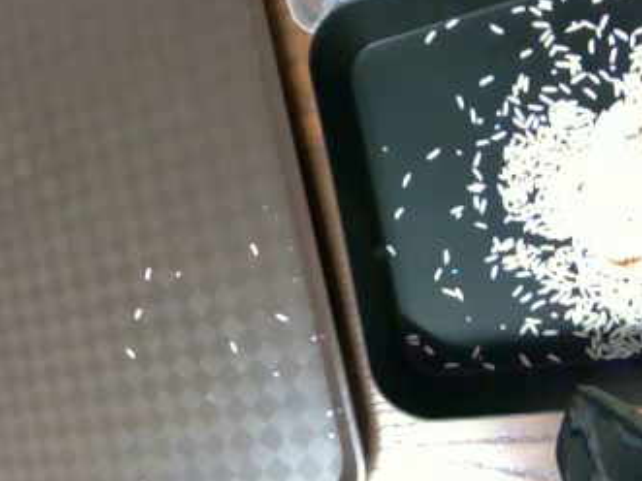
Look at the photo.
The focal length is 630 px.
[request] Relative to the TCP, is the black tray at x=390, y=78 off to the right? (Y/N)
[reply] Y
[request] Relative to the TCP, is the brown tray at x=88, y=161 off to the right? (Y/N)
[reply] N
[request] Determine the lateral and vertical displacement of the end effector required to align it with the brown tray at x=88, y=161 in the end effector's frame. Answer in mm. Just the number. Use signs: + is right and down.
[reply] -95, 62
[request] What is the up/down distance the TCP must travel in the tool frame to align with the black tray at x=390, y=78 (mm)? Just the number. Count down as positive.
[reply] -1
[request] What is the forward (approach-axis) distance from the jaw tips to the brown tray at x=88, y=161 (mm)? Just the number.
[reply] 292
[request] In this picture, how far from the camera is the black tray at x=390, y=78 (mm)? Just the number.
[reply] 313
